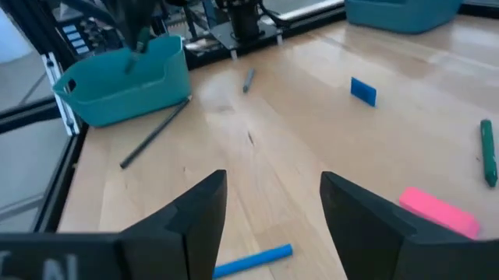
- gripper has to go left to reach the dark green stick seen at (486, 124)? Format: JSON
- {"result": false}
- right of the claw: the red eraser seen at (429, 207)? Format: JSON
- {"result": true}
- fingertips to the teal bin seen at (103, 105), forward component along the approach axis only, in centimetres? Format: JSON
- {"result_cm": 27.9}
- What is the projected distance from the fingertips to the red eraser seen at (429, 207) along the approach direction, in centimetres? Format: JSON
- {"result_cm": 7.0}
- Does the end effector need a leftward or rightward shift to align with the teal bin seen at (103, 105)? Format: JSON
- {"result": "left"}
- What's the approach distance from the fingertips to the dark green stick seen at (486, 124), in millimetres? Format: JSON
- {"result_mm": 143}
